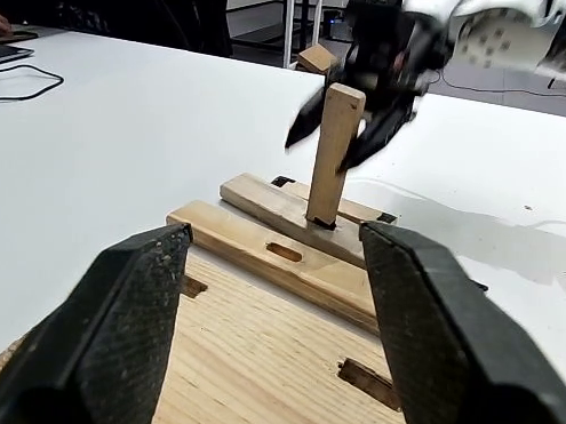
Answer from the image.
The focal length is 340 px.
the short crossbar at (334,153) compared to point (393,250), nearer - point (393,250)
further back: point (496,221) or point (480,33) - point (496,221)
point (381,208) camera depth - 349 mm
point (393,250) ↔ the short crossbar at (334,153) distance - 188 mm
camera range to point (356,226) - 300 mm
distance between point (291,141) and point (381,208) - 115 mm
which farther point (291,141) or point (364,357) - point (291,141)
